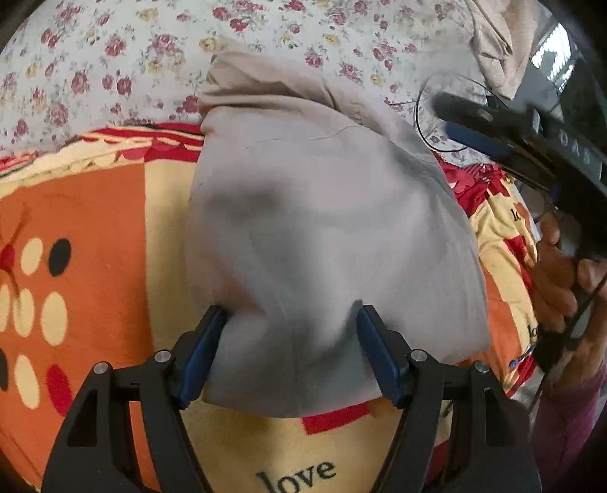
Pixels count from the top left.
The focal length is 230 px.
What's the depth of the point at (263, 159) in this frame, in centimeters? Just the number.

13.2

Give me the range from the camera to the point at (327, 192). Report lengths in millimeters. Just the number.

130

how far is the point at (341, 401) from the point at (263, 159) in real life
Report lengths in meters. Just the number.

0.138

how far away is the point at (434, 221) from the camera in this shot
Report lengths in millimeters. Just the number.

142

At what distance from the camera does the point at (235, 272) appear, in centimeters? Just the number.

10.7

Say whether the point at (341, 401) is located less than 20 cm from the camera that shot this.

yes

